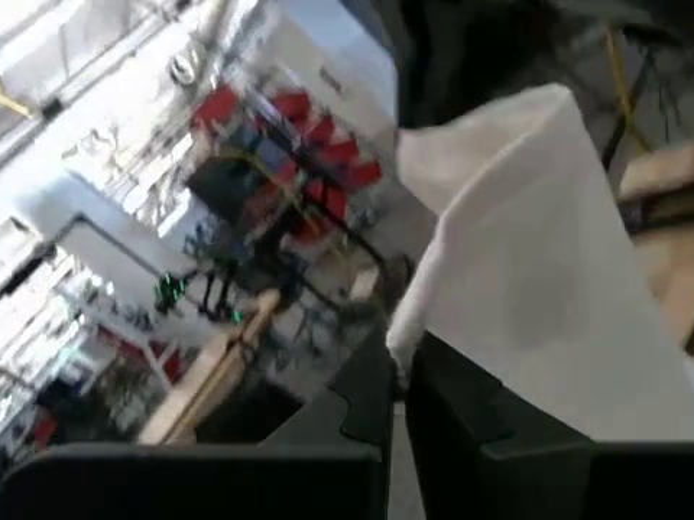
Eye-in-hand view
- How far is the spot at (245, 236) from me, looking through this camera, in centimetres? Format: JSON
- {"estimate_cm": 351.6}
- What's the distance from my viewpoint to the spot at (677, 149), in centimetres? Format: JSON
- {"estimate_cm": 70.3}
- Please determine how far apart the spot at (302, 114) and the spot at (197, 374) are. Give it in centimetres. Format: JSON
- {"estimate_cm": 228.5}
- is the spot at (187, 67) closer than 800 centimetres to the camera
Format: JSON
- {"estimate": true}
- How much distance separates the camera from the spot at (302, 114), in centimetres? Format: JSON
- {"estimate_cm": 391.8}
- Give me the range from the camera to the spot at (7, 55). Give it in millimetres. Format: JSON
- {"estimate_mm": 3386}
